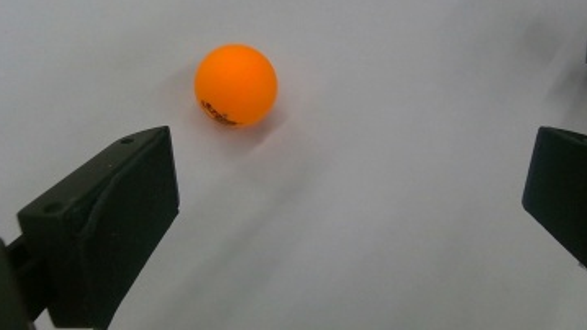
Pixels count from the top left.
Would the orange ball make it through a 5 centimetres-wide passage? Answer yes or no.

yes

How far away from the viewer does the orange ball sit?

16.0 centimetres

